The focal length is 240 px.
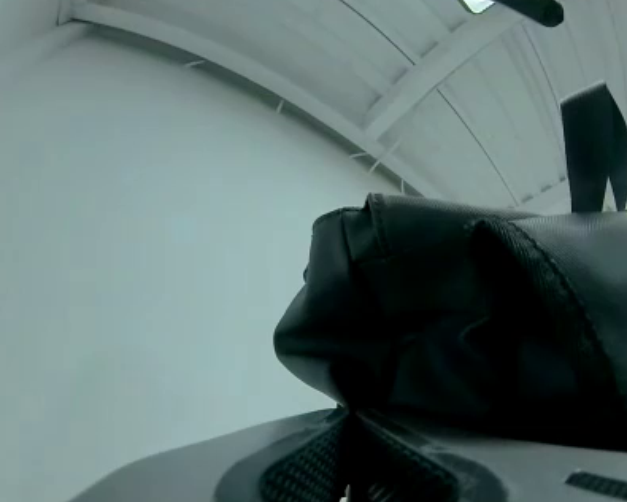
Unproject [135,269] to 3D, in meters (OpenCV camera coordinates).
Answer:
(-0.477, 0.033, 0.583)

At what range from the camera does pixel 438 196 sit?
182.4cm

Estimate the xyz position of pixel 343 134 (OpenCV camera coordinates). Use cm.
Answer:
(17.3, -73.9, 146.3)

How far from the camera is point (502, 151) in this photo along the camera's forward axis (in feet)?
5.17

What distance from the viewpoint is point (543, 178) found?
1.68m

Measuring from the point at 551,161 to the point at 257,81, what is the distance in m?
2.40

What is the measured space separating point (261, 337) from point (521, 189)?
260.9cm

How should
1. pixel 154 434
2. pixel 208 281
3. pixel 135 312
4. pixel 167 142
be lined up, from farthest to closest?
pixel 167 142, pixel 208 281, pixel 135 312, pixel 154 434

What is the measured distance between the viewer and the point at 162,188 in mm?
749

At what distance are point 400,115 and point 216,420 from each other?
5.497 feet

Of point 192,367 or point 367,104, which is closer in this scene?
point 192,367

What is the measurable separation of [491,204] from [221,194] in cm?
244.2

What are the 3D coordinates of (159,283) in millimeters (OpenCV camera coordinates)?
(-416, 74, 600)

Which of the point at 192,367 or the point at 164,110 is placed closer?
the point at 192,367

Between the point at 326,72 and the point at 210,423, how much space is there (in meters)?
1.75

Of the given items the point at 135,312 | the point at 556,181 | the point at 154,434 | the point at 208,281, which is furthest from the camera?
the point at 556,181

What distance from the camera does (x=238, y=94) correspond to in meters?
1.27

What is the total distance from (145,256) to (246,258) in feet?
1.00

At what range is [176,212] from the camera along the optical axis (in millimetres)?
736

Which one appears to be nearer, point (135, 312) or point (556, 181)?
point (135, 312)

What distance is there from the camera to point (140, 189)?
70.2cm

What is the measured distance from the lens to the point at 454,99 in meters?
1.35

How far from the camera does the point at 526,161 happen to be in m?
1.59
